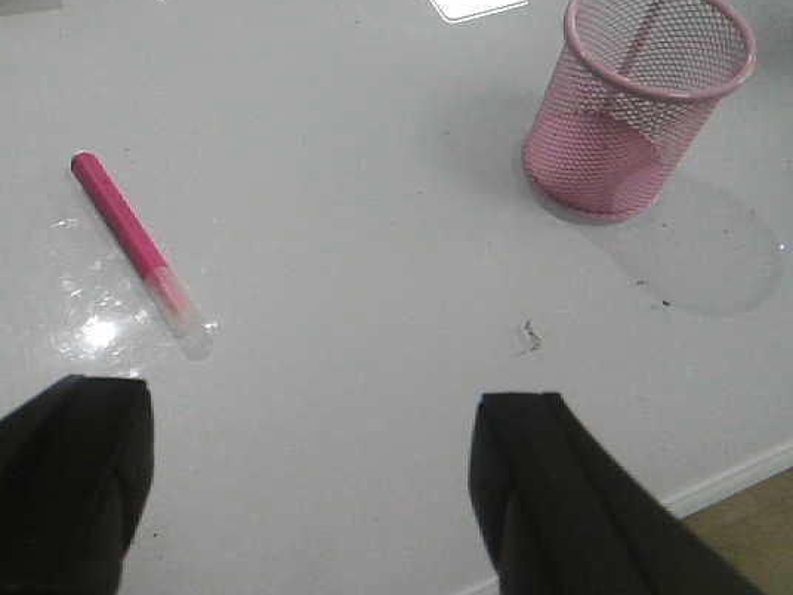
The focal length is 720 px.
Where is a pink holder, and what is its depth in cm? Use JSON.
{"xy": [656, 49], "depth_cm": 38.9}
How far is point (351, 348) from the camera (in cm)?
36.6
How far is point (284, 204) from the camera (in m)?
0.415
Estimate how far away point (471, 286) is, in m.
0.387
